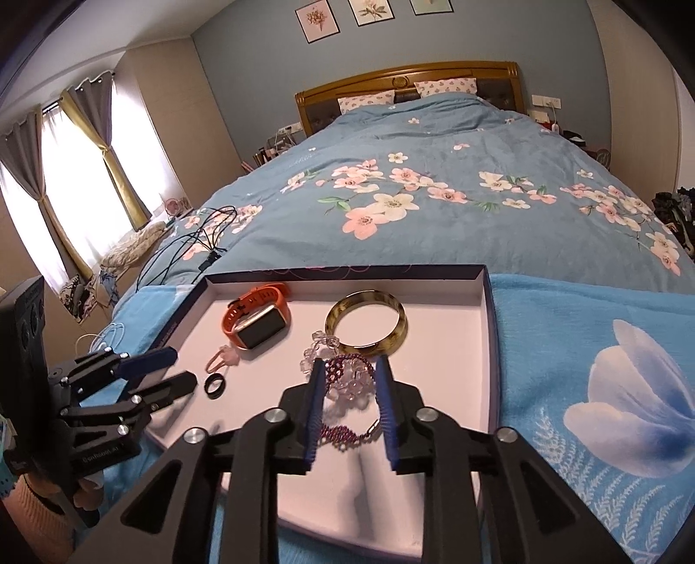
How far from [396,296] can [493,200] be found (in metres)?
0.41

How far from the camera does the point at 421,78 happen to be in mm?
1362

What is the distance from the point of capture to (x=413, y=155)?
0.73 metres

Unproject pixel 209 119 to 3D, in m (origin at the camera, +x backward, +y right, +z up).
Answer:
(-1.981, -1.422, 1.846)

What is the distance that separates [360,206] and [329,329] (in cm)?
33.5

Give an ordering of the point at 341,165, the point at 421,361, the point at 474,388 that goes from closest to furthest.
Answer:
the point at 474,388, the point at 421,361, the point at 341,165

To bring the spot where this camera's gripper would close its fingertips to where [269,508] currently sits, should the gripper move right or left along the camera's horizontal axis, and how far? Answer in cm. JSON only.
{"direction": "left", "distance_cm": 1.8}

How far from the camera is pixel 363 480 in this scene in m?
0.12

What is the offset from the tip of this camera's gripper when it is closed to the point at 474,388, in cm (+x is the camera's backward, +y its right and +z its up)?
(-1.7, 7.7, -1.8)

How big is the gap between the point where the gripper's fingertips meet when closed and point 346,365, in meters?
0.04

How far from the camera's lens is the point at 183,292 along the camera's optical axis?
34.3 cm

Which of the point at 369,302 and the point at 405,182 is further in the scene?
the point at 405,182

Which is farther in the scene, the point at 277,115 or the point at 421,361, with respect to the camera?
the point at 277,115

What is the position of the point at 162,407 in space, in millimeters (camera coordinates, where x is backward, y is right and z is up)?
(-135, -124, -71)

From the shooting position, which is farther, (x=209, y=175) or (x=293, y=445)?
(x=209, y=175)

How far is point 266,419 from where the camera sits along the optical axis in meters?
0.07

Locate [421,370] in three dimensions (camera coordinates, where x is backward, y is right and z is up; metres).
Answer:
(-0.167, 0.048, -0.046)

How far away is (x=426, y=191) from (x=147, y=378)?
0.57 m

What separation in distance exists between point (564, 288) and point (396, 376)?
0.511ft

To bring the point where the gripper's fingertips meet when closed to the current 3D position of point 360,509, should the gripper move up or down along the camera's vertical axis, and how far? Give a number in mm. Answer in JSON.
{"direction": "down", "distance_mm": 77}

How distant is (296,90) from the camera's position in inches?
70.01

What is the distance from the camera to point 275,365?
0.663 feet

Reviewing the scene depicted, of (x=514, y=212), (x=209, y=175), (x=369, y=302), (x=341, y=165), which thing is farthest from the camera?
(x=209, y=175)

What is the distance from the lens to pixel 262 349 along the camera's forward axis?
0.22 m

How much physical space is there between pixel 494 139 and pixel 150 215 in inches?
105.37

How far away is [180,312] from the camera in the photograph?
25.7 cm

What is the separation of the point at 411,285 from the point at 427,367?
0.07 meters
